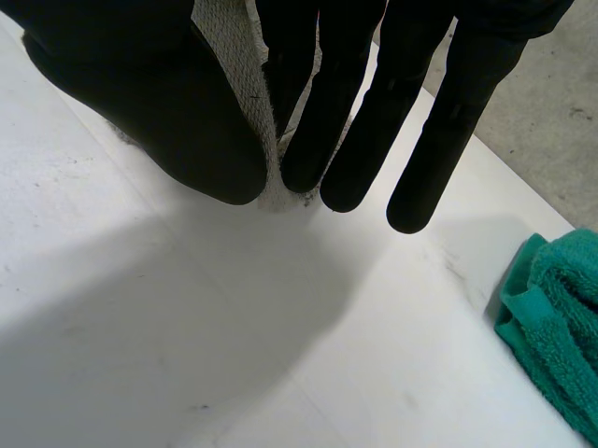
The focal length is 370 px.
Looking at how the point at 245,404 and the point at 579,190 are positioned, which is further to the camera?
the point at 579,190

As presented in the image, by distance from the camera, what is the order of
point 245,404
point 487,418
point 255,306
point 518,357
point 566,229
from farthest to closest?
point 566,229
point 518,357
point 487,418
point 255,306
point 245,404

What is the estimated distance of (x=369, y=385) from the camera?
0.511 feet

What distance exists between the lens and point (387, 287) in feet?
0.667

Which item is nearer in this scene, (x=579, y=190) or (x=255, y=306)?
(x=255, y=306)

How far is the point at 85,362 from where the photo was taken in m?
0.108

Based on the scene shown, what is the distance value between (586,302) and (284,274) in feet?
0.573

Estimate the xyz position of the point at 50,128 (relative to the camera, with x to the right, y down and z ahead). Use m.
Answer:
(-0.103, -0.039, 0.153)

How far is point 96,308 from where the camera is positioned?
0.118 m

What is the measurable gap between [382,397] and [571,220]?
0.532 metres

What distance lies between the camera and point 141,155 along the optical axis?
6.71 inches

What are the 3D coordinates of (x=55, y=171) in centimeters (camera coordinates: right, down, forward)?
(-9.3, -1.9, 14.2)

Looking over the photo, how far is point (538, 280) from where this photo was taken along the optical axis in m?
0.214

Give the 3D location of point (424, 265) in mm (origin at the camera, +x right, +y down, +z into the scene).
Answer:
(83, 29, 237)

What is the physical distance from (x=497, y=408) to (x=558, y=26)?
51.0 cm

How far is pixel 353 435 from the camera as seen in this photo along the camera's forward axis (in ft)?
0.452

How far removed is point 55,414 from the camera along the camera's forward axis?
0.097 metres

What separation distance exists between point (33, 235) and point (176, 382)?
0.069m

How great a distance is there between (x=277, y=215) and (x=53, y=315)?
0.109 meters

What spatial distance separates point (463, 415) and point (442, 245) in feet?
0.402

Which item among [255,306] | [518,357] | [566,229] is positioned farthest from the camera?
[566,229]

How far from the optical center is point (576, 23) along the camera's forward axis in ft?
1.522

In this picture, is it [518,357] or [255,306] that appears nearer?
[255,306]
